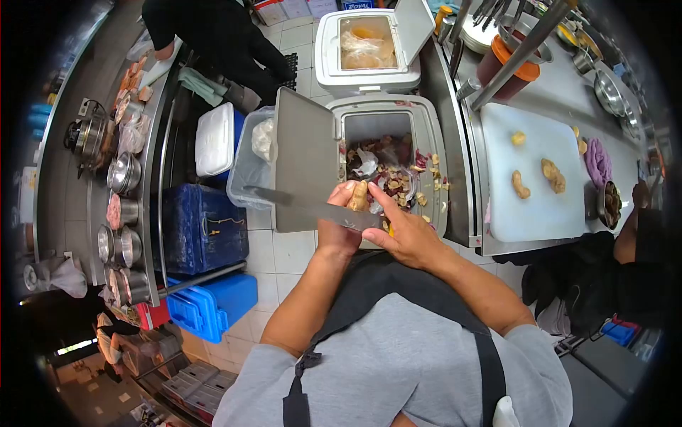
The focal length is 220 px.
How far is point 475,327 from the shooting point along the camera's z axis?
21.6 centimetres

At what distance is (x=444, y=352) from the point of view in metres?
0.18

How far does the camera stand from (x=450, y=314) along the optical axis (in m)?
0.24

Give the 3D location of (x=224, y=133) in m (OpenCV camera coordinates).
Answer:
(-0.729, -0.506, 1.088)

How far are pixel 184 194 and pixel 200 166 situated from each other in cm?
29.4

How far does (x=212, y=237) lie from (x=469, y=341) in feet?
4.03

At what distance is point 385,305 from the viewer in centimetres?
26.9

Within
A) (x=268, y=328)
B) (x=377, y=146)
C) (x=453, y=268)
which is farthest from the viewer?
(x=377, y=146)

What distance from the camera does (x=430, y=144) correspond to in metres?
0.61

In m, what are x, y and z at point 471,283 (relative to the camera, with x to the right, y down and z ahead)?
(0.200, 0.104, 0.299)

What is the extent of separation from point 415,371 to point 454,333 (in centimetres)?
6.9

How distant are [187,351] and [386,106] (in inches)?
107.90

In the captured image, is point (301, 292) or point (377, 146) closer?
point (301, 292)

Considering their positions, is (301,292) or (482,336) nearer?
(482,336)

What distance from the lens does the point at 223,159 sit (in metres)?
1.09

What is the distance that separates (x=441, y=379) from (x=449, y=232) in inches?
20.14

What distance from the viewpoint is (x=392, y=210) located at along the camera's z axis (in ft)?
1.05

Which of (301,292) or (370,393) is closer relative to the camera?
(370,393)

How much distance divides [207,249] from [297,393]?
3.589 feet

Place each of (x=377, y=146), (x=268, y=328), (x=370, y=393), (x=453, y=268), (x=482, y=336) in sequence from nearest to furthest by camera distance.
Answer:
(x=370, y=393), (x=482, y=336), (x=453, y=268), (x=268, y=328), (x=377, y=146)

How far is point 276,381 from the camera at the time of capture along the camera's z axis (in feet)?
0.66

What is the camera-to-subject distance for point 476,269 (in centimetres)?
30.6

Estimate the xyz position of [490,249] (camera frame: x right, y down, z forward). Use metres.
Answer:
(0.349, 0.075, 0.445)
